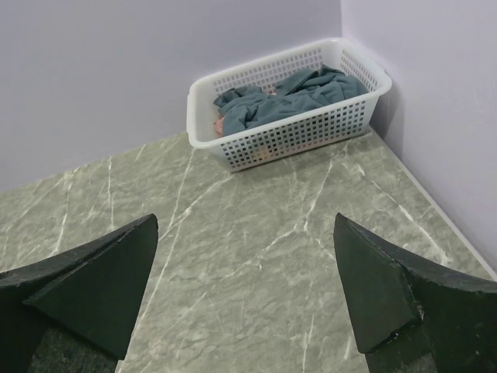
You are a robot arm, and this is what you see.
which way should the white basket at pixel (327, 124) move sideways to be horizontally centered in the image? one word please. -> Left
which way must the blue cloth at pixel (331, 91) travel sideways to end up centred in the photo? -> Left
